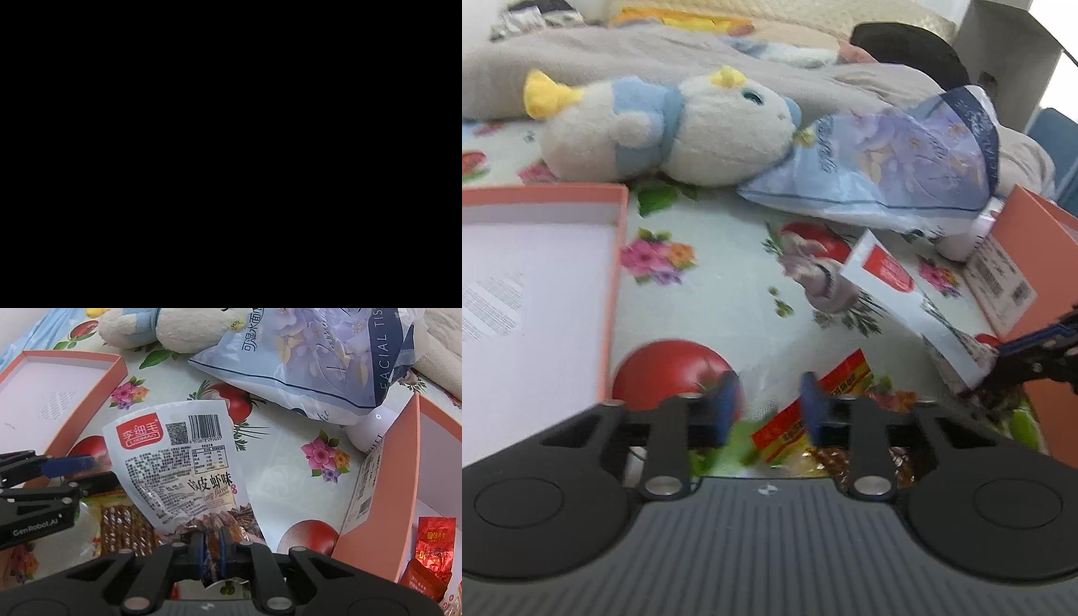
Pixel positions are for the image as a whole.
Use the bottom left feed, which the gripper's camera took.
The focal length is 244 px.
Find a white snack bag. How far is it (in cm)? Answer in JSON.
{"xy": [178, 466], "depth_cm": 15.2}
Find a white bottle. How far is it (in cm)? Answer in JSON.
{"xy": [369, 430], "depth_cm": 20.7}
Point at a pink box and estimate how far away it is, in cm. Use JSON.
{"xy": [379, 499], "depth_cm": 14.5}
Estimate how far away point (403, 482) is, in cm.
11.3
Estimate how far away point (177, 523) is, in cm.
14.5
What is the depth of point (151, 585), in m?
0.06
